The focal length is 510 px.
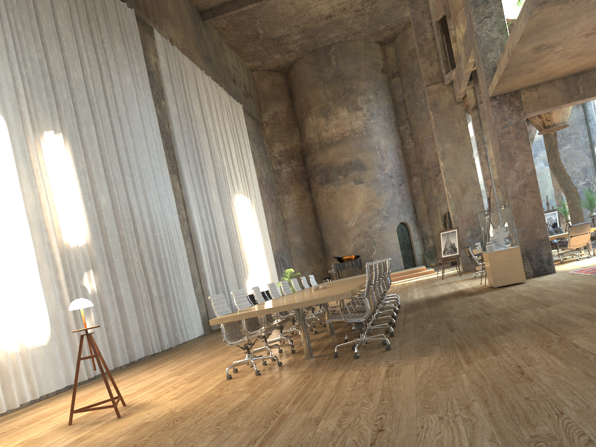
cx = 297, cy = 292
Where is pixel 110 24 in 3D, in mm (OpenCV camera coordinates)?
(-4379, -6284, 11970)

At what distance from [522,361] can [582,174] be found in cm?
1473

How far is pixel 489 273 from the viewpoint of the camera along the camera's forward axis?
33.9 ft

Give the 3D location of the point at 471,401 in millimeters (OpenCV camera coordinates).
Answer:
(1121, 705, 3301)

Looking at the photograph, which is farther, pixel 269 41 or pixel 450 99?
pixel 269 41

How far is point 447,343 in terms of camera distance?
548 centimetres

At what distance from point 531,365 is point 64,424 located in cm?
464

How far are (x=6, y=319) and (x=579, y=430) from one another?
7272 mm

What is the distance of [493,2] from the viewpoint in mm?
10484

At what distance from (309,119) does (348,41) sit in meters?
3.97

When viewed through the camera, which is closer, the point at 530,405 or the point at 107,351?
the point at 530,405

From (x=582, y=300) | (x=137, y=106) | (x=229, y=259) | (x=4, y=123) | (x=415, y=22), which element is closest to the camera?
(x=582, y=300)

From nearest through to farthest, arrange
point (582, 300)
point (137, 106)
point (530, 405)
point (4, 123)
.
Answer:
point (530, 405) < point (582, 300) < point (4, 123) < point (137, 106)

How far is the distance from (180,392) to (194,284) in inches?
323

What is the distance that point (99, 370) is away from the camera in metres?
9.04

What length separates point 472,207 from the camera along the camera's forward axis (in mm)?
17423

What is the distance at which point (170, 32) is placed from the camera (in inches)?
628

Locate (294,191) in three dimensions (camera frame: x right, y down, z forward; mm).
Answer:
(-192, -5162, 26023)

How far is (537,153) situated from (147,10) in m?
18.7

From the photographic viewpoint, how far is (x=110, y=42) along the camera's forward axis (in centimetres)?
1176

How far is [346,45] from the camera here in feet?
79.9

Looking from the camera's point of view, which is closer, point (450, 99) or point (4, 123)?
point (4, 123)

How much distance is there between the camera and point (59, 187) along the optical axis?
896cm
